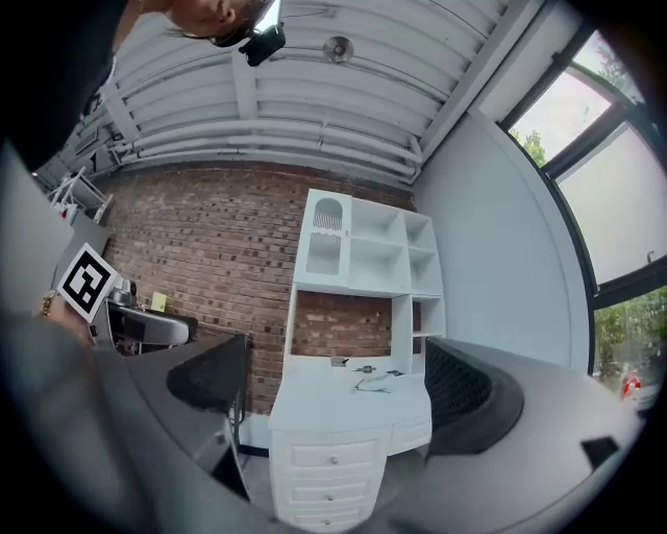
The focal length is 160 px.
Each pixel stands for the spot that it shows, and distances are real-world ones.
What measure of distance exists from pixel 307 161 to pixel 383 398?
6.475 ft

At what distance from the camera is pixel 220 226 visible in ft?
3.672

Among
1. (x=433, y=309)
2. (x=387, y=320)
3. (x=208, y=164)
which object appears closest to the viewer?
(x=433, y=309)

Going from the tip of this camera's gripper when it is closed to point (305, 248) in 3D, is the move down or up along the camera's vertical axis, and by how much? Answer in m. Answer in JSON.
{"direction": "up", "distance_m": 0.135}

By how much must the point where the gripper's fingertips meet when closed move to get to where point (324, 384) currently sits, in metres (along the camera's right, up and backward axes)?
(-0.036, -0.548, -0.558)

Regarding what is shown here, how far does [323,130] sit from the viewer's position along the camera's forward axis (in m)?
1.099

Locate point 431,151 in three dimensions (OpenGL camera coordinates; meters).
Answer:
(1.029, 1.165, -1.268)

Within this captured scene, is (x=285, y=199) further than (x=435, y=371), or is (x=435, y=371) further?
(x=285, y=199)

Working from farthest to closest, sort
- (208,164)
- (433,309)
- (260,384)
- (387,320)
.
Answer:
(208,164) > (387,320) > (433,309) > (260,384)

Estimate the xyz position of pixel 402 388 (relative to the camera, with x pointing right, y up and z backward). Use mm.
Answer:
(340, -613, -609)

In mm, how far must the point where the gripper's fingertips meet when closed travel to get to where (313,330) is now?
1020

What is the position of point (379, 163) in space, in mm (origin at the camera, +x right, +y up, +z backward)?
(456, 981, -1348)

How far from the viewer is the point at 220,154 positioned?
1310 millimetres

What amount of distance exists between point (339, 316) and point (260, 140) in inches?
66.34

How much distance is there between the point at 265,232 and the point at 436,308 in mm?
1414

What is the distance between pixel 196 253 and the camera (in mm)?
1011

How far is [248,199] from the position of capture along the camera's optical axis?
49.14 inches

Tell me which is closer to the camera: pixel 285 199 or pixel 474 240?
pixel 474 240

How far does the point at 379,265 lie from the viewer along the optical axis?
47.44 inches

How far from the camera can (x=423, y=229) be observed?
1206mm

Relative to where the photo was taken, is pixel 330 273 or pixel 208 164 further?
pixel 208 164

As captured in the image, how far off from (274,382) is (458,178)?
2084 millimetres

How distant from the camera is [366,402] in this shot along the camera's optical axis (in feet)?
1.663

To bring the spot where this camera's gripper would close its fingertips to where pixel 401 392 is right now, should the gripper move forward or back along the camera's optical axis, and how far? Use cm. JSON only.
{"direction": "forward", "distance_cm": 46.1}

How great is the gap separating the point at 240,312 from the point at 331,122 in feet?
6.306

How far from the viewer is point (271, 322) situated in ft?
3.259

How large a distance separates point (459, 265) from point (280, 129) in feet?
5.858
